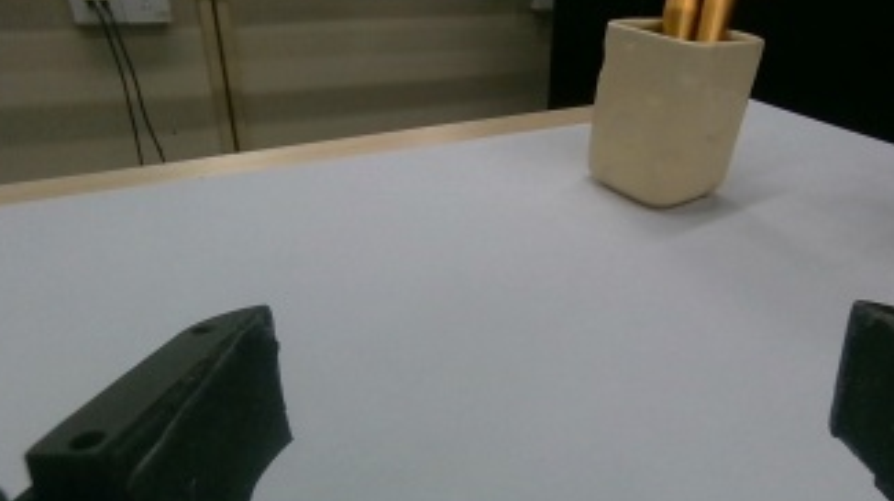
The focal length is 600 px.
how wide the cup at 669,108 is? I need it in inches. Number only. 3.8
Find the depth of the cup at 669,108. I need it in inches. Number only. 14.4
